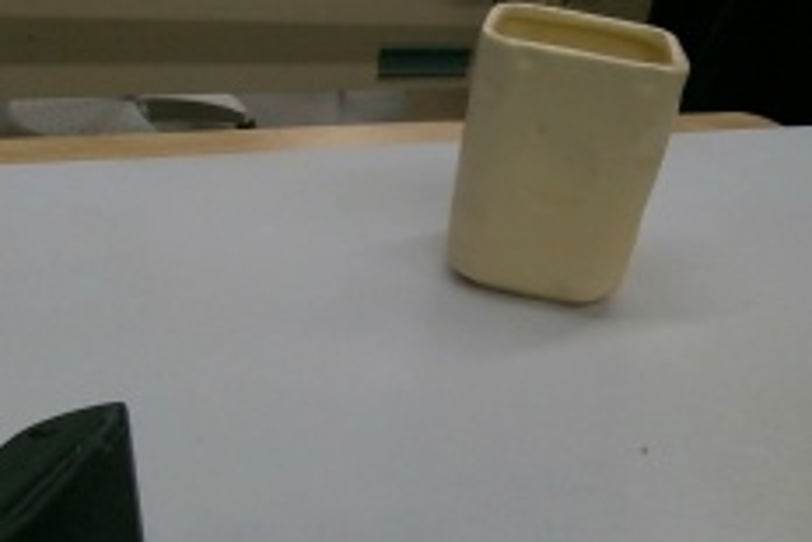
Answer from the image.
Teleop here, how wide is the cup so I can set the jaws? (in meters) Tell me briefly. The width across the cup works out to 0.081 metres.
Can u tell how long the cup is
(in meters) Answer in a sentence. The estimate for the length of the cup is 0.131 metres.
Estimate the distance from the camera to the cup. (in meters) Tell me briefly. The cup is at a depth of 0.287 metres.
